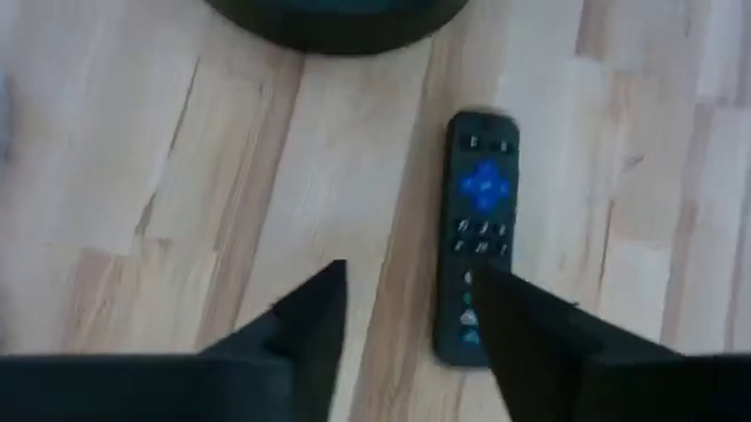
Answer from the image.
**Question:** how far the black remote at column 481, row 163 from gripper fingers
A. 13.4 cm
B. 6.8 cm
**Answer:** A. 13.4 cm

